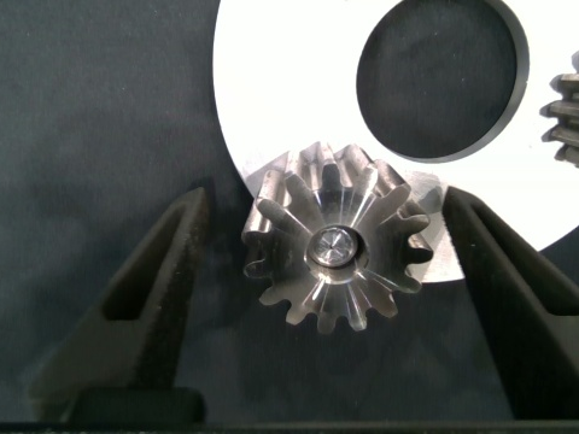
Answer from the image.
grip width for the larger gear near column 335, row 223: 4.7 centimeters
